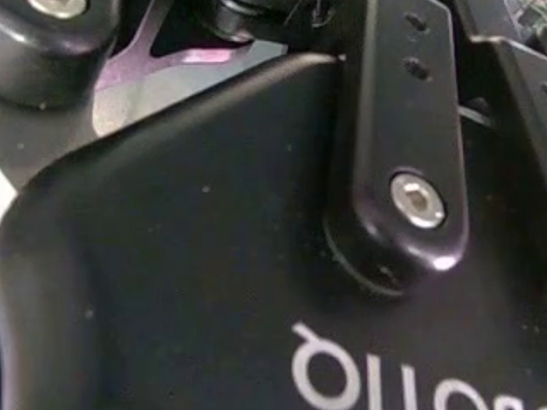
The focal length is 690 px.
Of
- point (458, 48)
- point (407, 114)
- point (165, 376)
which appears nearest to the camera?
point (165, 376)

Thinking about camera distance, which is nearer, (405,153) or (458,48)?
(405,153)

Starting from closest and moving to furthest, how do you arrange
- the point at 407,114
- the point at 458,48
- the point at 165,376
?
the point at 165,376 < the point at 407,114 < the point at 458,48

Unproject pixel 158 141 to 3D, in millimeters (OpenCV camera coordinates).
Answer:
(-11, -6, 66)

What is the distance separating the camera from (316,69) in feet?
0.272

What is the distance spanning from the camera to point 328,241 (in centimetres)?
6.6

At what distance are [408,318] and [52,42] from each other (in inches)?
1.72

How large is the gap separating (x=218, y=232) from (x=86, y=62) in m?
0.024

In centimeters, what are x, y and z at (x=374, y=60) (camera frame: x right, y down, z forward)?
(1.2, -1.7, 7.8)

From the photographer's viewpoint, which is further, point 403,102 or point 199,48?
point 199,48

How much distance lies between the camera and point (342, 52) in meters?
0.090

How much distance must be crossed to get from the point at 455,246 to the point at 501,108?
3.2cm

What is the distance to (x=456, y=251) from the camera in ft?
0.211

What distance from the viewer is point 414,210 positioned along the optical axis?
0.065 m

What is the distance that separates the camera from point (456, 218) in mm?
67

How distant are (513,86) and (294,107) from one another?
0.032 metres

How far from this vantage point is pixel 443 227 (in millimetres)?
65

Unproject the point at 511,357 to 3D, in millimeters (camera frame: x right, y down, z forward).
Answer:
(23, 14, 65)

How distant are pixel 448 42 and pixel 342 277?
0.041 meters

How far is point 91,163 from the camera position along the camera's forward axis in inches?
2.42

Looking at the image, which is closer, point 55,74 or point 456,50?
point 55,74

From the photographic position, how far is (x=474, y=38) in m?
0.099
